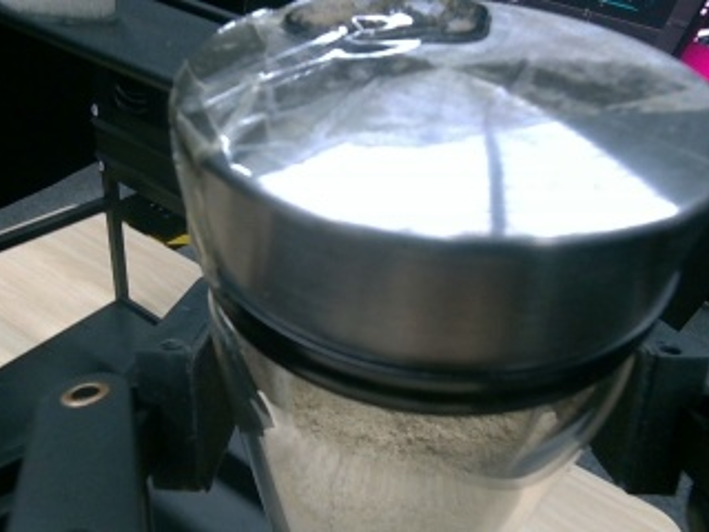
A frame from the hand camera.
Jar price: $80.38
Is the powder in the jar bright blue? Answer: No, the powder is beige.
How much distance separates the camera from the steel lid near x=439, y=289 in centimeters? Reply in plain English. Answer: I'd say 4.5 centimetres.
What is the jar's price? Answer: The jar's price is $80.38.
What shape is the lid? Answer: Round
Which has the larger distance to the camera, point x=114, y=271 or point x=85, y=231? Reply in plain English. Answer: Looks like point x=85, y=231.
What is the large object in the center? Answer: A jar with a metal lid
